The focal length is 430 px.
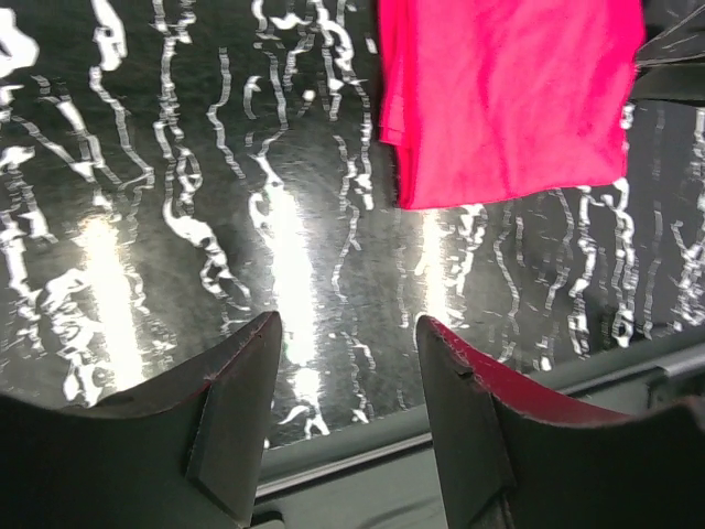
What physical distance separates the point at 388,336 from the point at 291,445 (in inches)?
4.51

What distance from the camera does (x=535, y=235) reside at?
38.5 cm

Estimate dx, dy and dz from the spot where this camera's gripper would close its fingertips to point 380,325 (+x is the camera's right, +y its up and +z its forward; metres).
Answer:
(0.023, -0.026, 0.196)

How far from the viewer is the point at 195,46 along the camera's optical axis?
267mm

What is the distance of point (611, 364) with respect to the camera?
17.89 inches

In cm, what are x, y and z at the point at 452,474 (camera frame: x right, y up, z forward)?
(2.3, -4.9, 10.1)

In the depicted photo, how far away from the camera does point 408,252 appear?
0.343m

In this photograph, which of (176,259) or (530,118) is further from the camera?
(530,118)

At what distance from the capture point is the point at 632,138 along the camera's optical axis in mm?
407

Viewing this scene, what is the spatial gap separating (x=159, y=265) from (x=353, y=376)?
6.59 inches

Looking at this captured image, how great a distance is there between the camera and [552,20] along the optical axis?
327mm

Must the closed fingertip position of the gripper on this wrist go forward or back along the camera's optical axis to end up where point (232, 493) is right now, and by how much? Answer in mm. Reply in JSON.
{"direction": "back", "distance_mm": 53}

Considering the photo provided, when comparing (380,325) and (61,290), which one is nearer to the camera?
(61,290)

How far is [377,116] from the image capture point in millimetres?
316

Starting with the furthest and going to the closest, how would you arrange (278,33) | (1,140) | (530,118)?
(530,118) → (278,33) → (1,140)

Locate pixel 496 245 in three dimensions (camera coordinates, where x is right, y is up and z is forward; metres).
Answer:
(0.123, 0.020, 0.372)

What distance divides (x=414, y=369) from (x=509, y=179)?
17.3cm

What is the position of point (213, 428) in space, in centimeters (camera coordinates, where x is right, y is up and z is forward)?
(-2.7, -3.1, 8.2)

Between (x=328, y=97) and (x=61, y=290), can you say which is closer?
(x=61, y=290)

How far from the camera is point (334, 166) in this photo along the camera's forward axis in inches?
12.24

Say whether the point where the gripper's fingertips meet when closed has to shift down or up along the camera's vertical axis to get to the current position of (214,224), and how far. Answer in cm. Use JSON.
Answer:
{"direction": "up", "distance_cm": 4.9}

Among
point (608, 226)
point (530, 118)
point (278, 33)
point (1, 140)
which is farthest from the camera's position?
point (608, 226)

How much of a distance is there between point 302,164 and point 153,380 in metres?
0.235

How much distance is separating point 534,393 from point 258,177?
0.250 metres

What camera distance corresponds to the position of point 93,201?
0.261 meters

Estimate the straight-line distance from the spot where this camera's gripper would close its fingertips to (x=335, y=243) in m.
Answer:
0.176

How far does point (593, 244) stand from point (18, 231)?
1.504 feet
